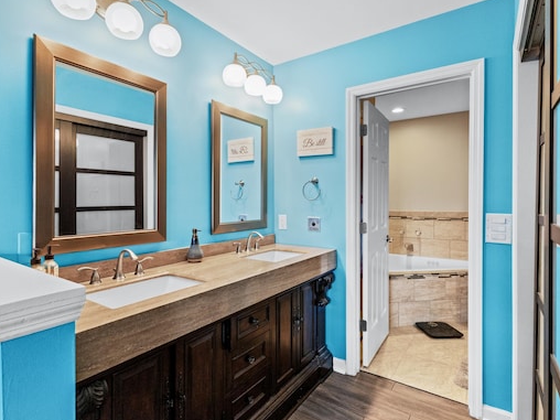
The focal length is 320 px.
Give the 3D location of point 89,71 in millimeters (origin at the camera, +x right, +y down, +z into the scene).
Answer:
(-892, -651, 1475)

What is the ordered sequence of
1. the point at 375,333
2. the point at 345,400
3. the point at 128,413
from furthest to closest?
the point at 375,333 → the point at 345,400 → the point at 128,413

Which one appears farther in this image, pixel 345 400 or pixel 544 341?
pixel 345 400

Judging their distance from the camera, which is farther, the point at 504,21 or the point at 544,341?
the point at 504,21

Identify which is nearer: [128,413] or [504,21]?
[128,413]

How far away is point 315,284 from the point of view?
228 cm

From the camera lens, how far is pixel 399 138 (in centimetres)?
451

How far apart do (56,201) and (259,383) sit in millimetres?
1356

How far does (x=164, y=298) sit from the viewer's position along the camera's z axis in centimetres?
123

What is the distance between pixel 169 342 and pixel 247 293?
18.1 inches

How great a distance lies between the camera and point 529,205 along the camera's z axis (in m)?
1.54

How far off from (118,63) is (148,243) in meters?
0.94

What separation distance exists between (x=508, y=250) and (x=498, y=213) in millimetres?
217

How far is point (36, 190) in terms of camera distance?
1306 mm

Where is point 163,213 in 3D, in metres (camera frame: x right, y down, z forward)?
(-0.66, 0.02, 1.81)

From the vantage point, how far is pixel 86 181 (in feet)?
4.90

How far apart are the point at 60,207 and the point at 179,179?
67 centimetres

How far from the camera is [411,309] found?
3.24 meters

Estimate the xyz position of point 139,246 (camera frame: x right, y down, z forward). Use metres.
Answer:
(-0.76, 0.19, 1.71)

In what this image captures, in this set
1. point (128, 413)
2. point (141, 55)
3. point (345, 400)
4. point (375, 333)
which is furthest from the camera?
point (375, 333)

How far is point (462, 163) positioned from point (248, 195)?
3073 millimetres

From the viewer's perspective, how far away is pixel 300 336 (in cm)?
212

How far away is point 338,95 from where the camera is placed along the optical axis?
93.9 inches
